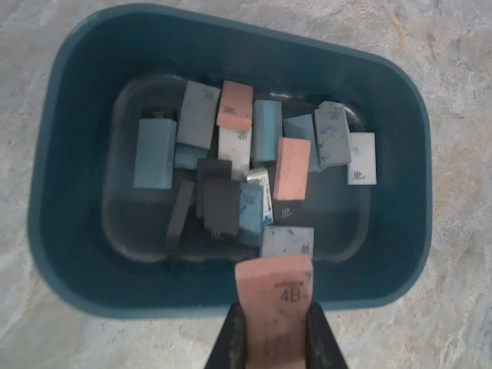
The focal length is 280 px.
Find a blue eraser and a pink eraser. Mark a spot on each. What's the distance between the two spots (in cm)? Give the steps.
Blue eraser: at (267, 113), depth ~ 21.3 cm
Pink eraser: at (234, 117), depth ~ 19.8 cm
Gap in the image plane ~ 2.3 cm
Depth gap = 21.3 - 19.8 = 1.5 cm
Total distance = sqrt(gap in the image plane**2 + depth gap**2) = sqrt(2.3**2 + 1.5**2) = 2.7 cm
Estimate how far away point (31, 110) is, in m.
0.194
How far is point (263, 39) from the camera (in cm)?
18.1
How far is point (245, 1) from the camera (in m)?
0.247
